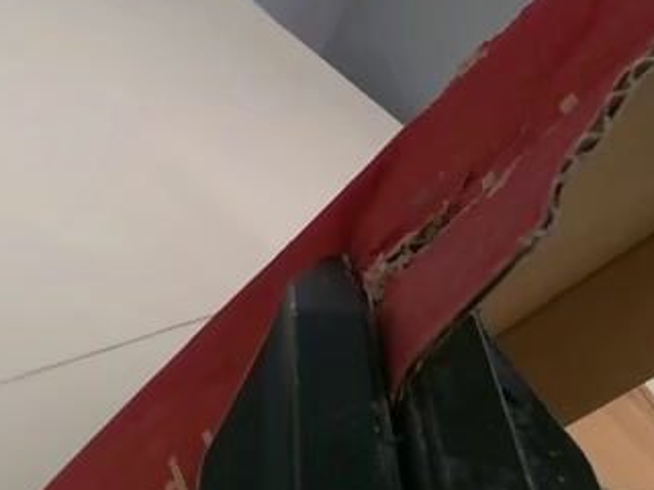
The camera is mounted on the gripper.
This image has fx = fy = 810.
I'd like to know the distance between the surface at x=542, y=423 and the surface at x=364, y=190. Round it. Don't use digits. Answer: Four centimetres.
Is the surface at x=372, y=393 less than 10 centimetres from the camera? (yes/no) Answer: Yes.
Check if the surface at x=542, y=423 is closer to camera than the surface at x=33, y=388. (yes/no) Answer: Yes.
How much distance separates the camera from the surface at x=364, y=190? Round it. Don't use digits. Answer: Ten centimetres.
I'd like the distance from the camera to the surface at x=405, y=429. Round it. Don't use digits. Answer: Seven centimetres.
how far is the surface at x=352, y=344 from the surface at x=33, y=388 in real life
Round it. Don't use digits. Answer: Twenty-seven centimetres.
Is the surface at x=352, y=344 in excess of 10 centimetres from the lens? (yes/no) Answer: No.
